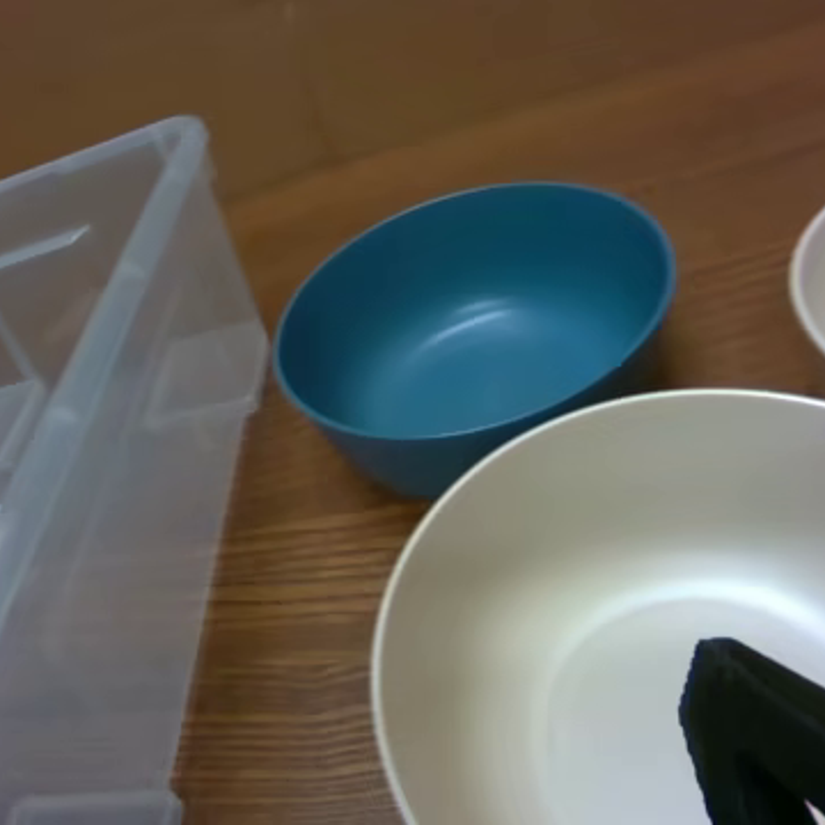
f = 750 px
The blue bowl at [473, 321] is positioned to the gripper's right.
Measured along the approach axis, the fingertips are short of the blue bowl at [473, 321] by 298 mm.
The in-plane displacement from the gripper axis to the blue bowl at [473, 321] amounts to 77 mm to the right and 47 mm down.
